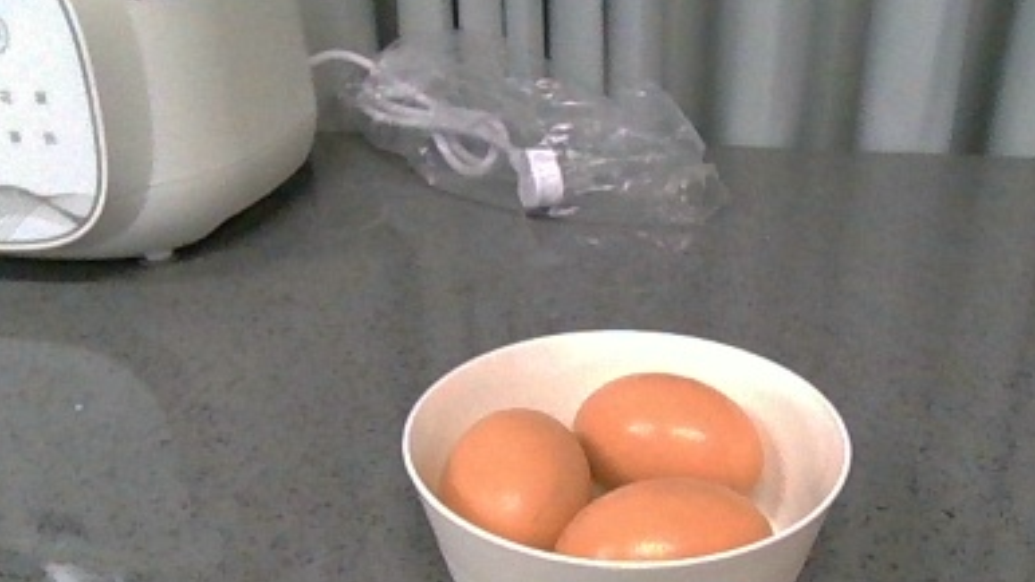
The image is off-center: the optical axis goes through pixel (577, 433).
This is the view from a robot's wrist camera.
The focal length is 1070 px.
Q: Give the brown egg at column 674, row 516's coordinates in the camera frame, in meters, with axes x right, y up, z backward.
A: (0.023, -0.020, -0.258)
